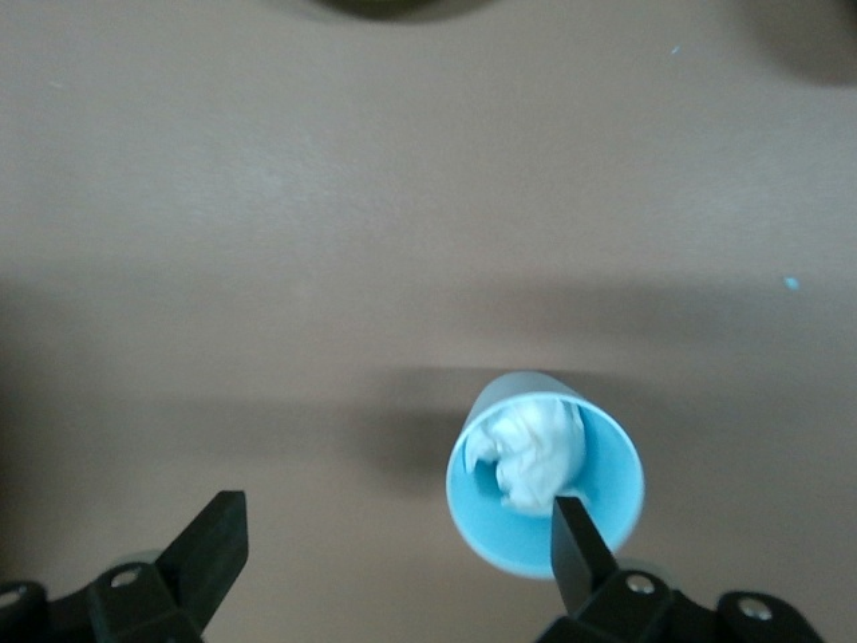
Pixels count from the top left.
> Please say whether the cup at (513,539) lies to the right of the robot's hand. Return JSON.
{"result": true}
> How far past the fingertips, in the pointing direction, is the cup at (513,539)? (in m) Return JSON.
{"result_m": 0.059}
